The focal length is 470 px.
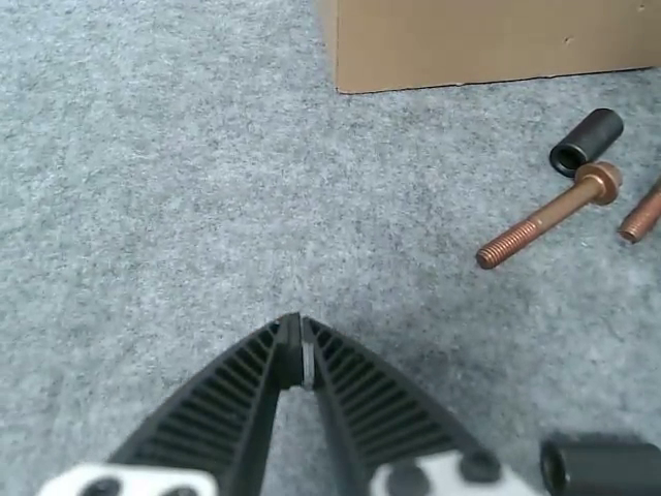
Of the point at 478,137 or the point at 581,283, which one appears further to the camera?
the point at 478,137

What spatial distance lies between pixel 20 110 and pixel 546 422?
285 millimetres

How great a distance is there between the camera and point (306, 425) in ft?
0.546

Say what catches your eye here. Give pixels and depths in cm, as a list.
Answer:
- black sleeve (589, 140): 21.3 cm
- bolt (547, 217): 20.0 cm

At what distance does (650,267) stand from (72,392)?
0.236m

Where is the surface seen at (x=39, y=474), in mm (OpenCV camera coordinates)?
(-98, 77, 158)

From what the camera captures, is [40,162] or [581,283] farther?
[40,162]

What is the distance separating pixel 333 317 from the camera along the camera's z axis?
0.186m

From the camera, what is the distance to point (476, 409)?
0.169 m

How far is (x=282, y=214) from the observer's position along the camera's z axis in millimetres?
211

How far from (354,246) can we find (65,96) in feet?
0.582

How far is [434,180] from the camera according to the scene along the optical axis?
0.727 ft

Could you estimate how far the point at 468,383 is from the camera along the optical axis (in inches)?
6.84

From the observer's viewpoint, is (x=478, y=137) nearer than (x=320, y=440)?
No

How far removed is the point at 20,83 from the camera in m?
0.255

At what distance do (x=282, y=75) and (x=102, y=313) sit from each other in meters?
0.155

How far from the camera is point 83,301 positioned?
189 mm

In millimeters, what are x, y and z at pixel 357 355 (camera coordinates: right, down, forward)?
(7, 25, 109)
